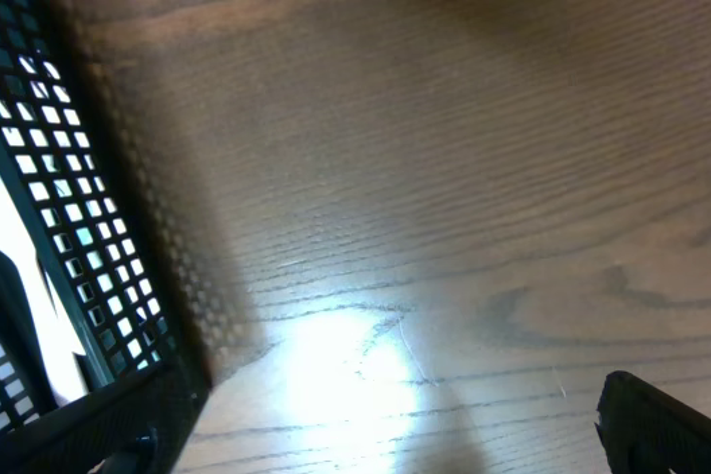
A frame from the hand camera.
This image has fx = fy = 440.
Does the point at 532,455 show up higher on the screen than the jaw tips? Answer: No.
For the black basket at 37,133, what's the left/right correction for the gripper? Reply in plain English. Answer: Roughly 163 mm left.
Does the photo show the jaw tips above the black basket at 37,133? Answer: No.
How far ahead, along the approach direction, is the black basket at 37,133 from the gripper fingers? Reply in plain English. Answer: 128 mm.
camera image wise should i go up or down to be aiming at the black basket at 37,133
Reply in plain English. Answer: It's up.
